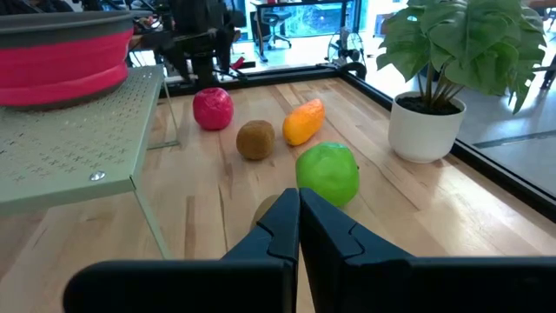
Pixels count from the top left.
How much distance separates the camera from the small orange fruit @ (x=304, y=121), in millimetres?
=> 466 millimetres
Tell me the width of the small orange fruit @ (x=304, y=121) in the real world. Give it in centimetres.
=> 5.3 centimetres
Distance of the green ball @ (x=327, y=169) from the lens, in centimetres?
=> 30.9 centimetres
